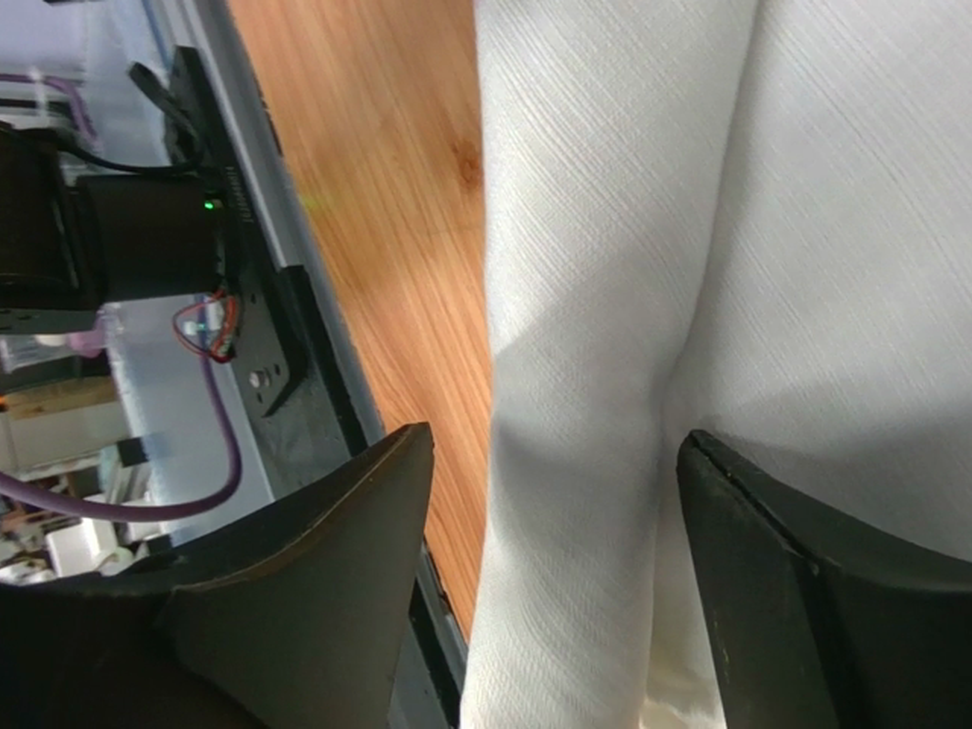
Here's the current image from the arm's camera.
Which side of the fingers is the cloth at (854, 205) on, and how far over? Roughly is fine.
My estimate is 2 inches right.
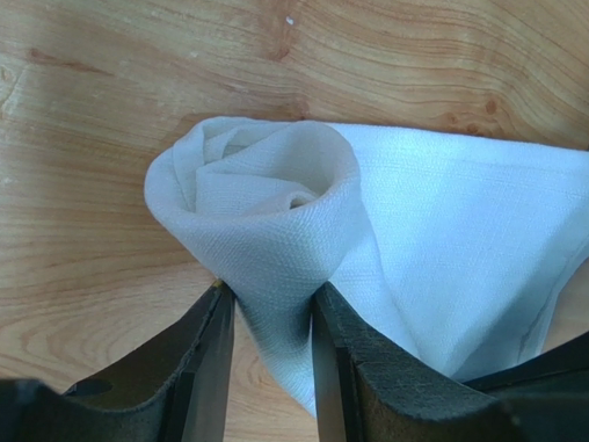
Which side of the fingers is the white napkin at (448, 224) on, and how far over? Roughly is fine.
My estimate is 3 inches right.
